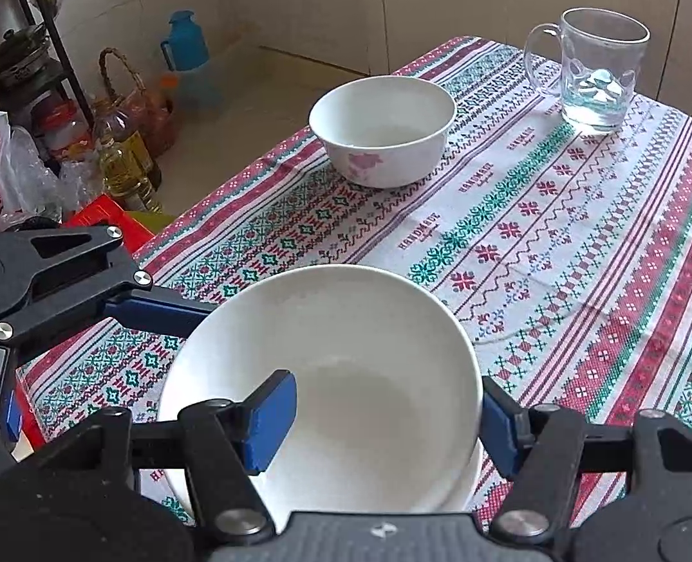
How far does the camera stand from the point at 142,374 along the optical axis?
0.941ft

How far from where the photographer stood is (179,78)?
4.736 ft

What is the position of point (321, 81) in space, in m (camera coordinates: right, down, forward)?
(-0.091, -0.674, 1.532)

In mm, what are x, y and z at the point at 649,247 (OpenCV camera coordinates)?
(212, -23, 288)

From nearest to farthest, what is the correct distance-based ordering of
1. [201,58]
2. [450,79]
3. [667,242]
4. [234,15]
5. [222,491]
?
1. [222,491]
2. [667,242]
3. [450,79]
4. [201,58]
5. [234,15]

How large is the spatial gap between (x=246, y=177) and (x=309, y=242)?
107mm

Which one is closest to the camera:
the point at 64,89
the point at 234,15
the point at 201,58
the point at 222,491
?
the point at 222,491

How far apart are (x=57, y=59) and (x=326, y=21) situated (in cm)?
85.4

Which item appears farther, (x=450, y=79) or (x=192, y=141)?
(x=192, y=141)

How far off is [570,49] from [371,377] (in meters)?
0.332

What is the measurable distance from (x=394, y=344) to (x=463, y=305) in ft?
0.435

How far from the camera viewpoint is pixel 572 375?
24.1 centimetres

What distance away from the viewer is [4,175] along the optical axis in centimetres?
95.0

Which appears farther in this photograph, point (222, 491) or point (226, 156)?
point (226, 156)

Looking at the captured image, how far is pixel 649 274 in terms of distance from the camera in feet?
0.898

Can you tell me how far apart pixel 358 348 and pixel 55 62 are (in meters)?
1.466

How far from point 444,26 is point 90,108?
1.023m

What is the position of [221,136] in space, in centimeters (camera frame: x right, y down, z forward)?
(-40.7, -46.3, 147.0)

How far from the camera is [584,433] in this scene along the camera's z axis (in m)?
0.084

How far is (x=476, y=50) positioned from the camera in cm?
49.4

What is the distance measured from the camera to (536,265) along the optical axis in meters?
0.294

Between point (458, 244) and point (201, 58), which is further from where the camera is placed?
point (201, 58)

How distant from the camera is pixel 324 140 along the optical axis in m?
0.324
